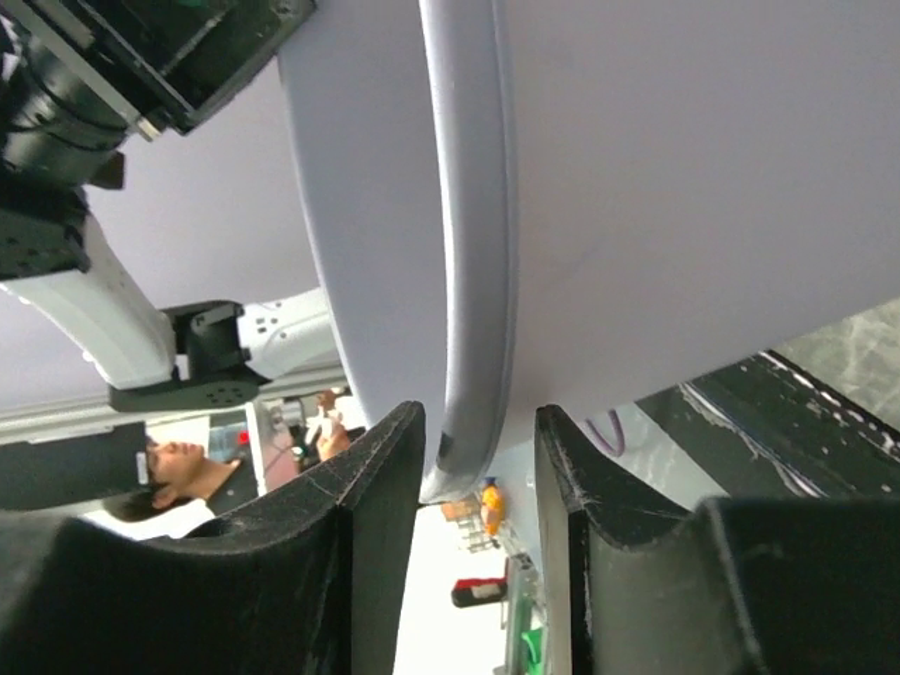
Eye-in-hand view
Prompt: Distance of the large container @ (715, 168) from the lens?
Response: 12.7 centimetres.

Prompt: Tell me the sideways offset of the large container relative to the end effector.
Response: Right by 5.0 centimetres.

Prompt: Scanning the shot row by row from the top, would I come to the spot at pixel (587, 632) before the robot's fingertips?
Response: No.

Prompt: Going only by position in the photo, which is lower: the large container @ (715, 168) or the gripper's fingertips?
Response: The gripper's fingertips.

